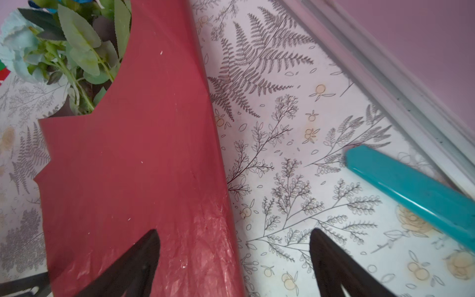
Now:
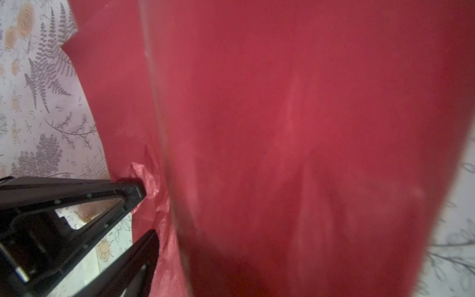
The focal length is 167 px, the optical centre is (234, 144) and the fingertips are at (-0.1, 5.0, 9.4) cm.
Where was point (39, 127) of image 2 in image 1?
[22, 206]
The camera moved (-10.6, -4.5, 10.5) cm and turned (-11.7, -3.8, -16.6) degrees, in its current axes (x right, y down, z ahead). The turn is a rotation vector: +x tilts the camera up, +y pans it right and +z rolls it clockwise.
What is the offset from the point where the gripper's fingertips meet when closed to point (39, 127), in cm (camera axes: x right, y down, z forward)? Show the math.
Same point in image 1: (22, 206)
Lens distortion: small, but non-square pixels can throw off triangulation
Estimated depth ~ 19.9 cm
Right of the camera = (x - centre x) * depth / focal length = (39 - 234) * 19.9 / 167 = -23.2 cm
Down from the camera = (y - centre y) * depth / focal length = (127 - 144) * 19.9 / 167 = -2.0 cm
From the fingertips = (right, down, depth) - fingertips = (-23.2, -2.0, 19.9) - (-0.1, 5.0, 9.4) = (-23.1, -7.0, 10.5) cm
Is that point where the fingertips would close? no
